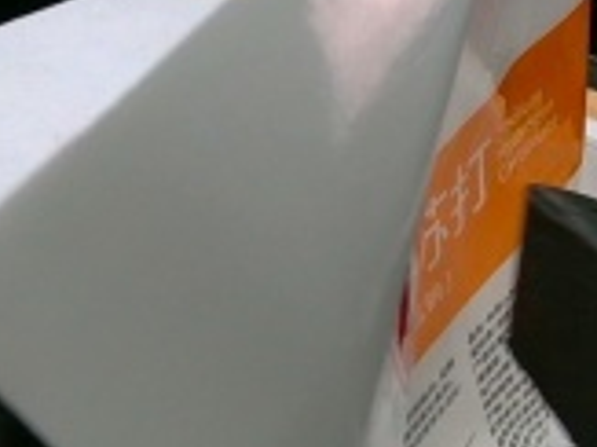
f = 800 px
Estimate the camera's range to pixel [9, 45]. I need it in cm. 42.2cm
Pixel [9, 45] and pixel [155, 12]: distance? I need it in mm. 87mm
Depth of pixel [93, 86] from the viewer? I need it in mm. 392mm
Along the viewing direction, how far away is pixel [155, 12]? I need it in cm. 46.1cm
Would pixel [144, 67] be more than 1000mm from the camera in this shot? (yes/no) No
